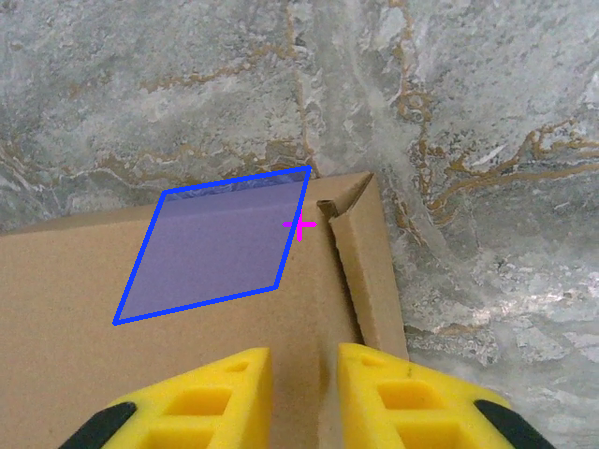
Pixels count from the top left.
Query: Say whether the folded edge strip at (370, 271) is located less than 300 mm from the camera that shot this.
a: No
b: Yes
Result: b
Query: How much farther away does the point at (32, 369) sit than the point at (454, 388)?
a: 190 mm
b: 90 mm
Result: b
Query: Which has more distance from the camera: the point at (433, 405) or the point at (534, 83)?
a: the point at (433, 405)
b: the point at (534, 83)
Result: b
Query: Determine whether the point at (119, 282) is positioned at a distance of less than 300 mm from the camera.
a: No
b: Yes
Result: b
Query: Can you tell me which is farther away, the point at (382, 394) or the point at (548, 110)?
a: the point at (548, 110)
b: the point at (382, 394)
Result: a
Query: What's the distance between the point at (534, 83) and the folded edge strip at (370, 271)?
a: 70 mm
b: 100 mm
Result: a
